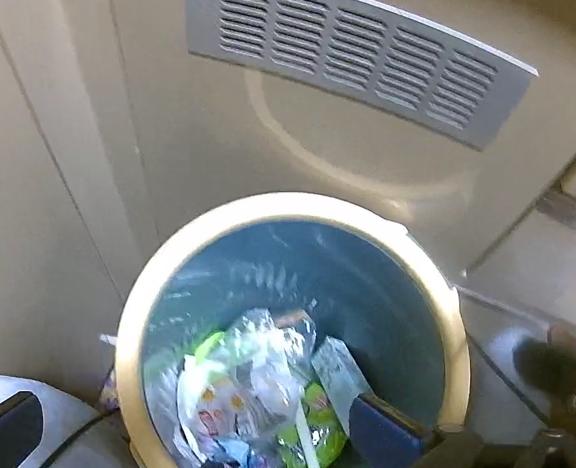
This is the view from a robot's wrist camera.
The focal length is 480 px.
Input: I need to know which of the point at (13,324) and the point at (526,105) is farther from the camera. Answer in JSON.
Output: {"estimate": "point at (13,324)"}
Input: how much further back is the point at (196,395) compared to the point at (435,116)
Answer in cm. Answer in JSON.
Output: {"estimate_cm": 17.6}
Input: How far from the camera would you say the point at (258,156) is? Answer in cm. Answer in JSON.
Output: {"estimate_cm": 39.3}
